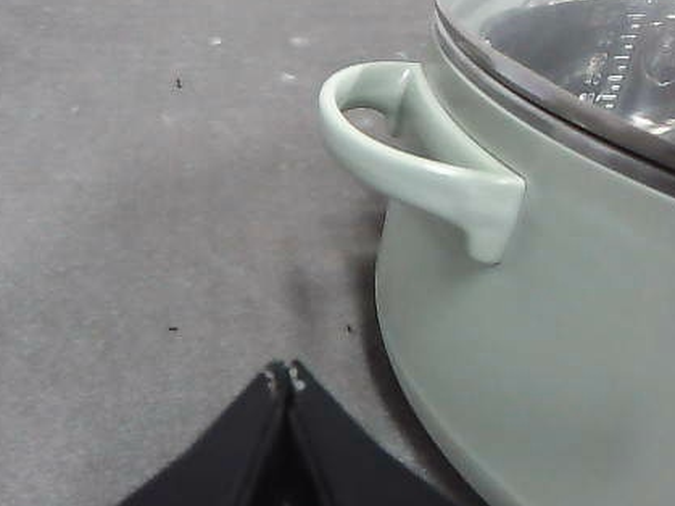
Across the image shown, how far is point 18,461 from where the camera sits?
0.239 metres

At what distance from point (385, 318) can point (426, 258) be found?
50 millimetres

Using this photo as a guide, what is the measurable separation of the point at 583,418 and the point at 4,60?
18.09 inches

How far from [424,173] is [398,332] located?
9.5cm

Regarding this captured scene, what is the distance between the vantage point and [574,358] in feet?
0.601

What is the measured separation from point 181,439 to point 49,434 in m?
0.046

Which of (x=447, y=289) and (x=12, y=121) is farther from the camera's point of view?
(x=12, y=121)

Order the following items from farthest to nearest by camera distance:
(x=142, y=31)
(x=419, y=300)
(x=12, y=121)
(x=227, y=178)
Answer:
(x=142, y=31)
(x=12, y=121)
(x=227, y=178)
(x=419, y=300)

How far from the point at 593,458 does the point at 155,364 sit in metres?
0.161

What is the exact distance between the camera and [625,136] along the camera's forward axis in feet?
0.503

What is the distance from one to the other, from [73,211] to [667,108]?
27.8 cm

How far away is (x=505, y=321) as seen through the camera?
198 mm

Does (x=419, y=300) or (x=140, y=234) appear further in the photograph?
(x=140, y=234)

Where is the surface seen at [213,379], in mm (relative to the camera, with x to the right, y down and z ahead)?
(-47, 48, 276)

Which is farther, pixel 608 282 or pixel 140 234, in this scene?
pixel 140 234

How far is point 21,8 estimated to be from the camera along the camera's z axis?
57.6 cm

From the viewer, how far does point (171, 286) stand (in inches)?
12.47

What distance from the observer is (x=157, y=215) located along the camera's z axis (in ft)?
1.177

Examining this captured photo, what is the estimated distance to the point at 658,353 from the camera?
0.545ft

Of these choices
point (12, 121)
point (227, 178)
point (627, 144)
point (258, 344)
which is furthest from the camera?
point (12, 121)

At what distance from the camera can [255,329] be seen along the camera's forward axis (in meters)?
0.299

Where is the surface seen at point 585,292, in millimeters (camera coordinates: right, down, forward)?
(57, 9, 174)

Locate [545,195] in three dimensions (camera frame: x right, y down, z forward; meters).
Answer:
(0.048, -0.013, 0.174)
